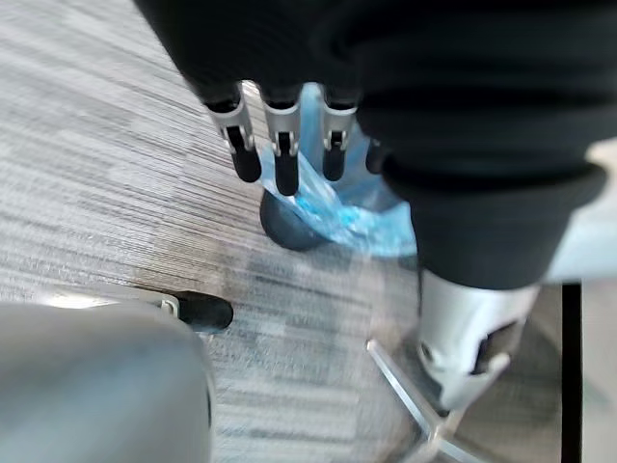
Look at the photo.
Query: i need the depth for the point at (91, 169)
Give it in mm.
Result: ~516 mm
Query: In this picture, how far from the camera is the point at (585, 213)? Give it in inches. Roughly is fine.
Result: ~13 in
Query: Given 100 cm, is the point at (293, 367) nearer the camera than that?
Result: Yes
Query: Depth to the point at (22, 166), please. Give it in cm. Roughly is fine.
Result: ~48 cm
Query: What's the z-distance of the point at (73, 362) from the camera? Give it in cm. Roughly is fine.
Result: ~13 cm
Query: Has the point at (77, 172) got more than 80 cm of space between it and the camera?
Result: No
